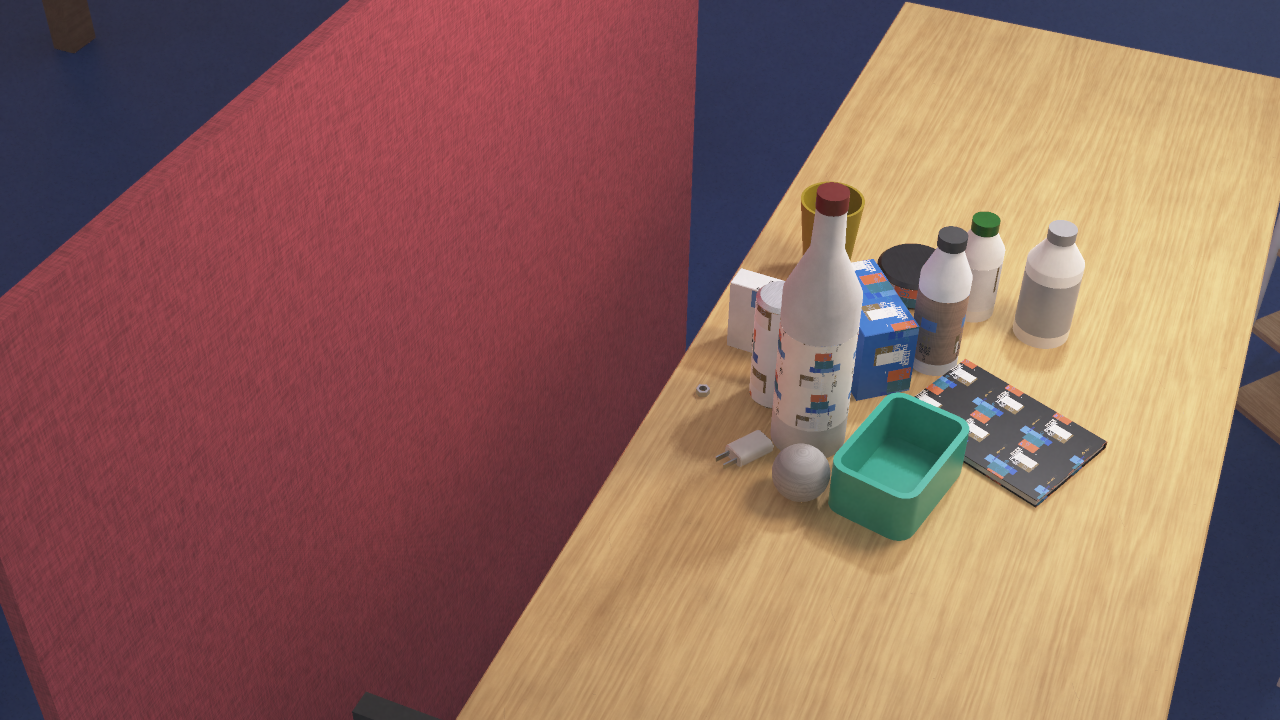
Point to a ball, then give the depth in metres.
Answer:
(801, 472), 1.535 metres

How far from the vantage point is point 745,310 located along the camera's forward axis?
1.709 m

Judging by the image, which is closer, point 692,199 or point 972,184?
point 972,184

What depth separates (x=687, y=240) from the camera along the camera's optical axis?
2783mm

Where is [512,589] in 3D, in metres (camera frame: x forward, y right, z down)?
(2.418, -0.192, 0.345)

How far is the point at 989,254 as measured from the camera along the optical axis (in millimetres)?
1729

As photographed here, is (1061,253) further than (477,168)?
No

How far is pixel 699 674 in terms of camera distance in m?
1.413

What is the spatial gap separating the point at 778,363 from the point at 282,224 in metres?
0.494

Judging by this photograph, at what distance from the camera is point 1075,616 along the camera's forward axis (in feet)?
4.812

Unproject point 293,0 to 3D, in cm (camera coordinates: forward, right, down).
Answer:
(413.9, -89.1, -92.4)

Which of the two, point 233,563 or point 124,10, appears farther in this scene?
point 124,10

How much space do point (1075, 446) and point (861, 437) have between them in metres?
0.230

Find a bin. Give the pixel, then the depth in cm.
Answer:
(898, 466), 160.8 cm

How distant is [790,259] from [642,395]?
37.11 inches

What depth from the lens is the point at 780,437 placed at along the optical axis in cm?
161.7

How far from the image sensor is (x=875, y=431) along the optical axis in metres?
1.598

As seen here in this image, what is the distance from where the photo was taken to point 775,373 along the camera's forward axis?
159.6 cm

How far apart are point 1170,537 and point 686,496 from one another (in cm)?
46.5
